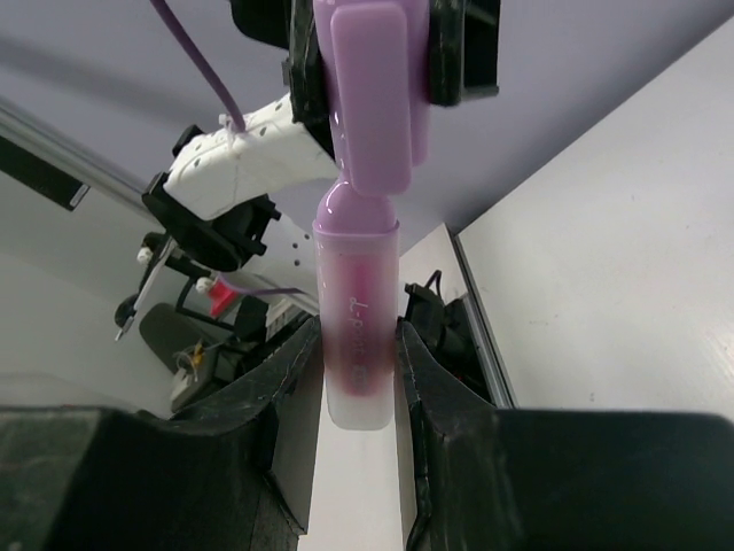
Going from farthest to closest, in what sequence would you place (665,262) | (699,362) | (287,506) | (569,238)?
(569,238) > (665,262) > (699,362) > (287,506)

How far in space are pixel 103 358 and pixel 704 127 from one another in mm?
2752

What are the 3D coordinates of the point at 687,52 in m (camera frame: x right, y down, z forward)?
(0.470, -0.333, 0.673)

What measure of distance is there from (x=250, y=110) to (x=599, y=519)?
728mm

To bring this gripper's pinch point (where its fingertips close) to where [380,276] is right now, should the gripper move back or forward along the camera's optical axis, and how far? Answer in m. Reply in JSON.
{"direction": "back", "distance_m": 0.023}

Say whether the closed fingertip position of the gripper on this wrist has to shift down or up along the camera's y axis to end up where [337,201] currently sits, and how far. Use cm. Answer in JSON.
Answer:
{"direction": "up", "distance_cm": 3.7}

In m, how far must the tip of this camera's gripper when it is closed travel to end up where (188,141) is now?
0.353

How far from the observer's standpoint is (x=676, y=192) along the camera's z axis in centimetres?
53.5

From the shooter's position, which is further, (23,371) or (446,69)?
(23,371)

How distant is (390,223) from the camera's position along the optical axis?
0.395 ft

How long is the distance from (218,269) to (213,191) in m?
0.103

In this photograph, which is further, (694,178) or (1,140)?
(1,140)

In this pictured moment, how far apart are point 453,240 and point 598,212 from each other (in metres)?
0.270

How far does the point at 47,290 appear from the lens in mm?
2378

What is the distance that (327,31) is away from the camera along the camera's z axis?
8.9cm

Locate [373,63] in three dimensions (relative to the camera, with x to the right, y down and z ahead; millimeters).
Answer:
(-1, -41, 88)

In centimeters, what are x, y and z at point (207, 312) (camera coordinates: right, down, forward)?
(-74.6, 17.8, 196.9)

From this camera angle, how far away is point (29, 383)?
2192 mm

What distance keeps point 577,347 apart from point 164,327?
101.15 inches

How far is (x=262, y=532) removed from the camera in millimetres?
75

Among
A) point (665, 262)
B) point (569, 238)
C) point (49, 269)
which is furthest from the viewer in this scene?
point (49, 269)

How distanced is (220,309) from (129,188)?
0.831 metres

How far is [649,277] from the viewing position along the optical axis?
19.86 inches

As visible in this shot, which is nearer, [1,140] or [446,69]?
[446,69]

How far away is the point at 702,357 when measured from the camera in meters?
0.425

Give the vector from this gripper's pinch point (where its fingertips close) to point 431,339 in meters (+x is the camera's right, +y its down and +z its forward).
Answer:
(0.075, 0.065, 0.417)

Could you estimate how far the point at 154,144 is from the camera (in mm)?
699
